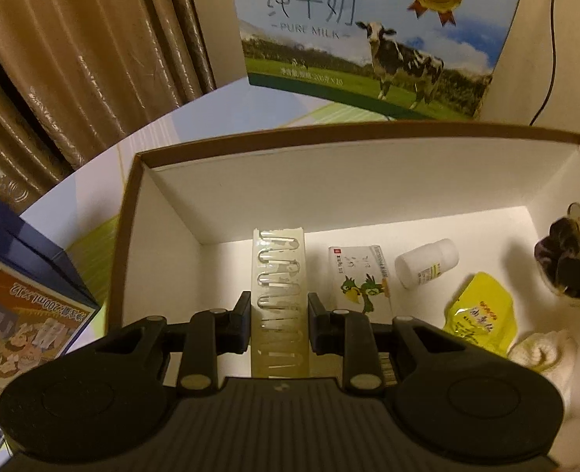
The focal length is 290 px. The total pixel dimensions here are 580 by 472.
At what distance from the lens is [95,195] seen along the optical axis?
0.281m

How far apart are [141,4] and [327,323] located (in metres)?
1.187

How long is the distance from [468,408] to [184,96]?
1421 mm

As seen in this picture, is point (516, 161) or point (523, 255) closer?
point (516, 161)

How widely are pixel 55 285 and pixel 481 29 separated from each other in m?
0.414

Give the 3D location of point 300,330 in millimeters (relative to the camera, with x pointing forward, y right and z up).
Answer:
(129, 5, -43)

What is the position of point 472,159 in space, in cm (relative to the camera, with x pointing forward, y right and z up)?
(16.7, 12.7, 5.2)

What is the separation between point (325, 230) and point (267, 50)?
22.0 cm

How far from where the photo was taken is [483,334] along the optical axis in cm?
17.9

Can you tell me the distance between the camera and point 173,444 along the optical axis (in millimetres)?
41

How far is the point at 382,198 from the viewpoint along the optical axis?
0.678 feet

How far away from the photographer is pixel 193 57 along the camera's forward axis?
3.399 feet

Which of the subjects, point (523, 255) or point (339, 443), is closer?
point (339, 443)

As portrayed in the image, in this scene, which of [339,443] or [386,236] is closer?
[339,443]

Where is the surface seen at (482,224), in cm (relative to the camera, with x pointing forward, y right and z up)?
(23.9, 18.8, 1.0)

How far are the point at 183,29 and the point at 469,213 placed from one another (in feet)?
3.928

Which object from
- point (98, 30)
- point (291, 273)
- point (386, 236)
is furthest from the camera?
point (98, 30)

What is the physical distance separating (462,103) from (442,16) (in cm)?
9.9

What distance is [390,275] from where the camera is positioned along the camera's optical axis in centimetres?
22.8

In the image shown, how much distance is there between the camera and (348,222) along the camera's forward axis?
0.773ft

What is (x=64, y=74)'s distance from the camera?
2.408 ft

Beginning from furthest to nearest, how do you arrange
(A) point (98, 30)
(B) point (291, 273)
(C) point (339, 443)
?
(A) point (98, 30), (B) point (291, 273), (C) point (339, 443)

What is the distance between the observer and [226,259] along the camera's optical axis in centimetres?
24.0
